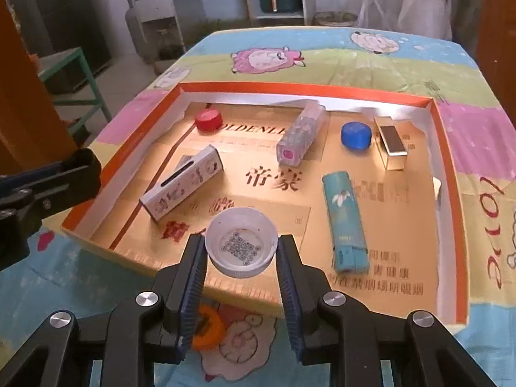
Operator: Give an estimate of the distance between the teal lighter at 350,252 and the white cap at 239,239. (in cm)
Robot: 9.1 centimeters.
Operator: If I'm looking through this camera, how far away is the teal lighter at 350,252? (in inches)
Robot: 7.0 inches.
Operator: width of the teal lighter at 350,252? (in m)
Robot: 0.022 meters.
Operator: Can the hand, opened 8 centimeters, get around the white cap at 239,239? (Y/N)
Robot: Y.
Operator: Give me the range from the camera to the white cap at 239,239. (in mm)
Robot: 125 millimeters.
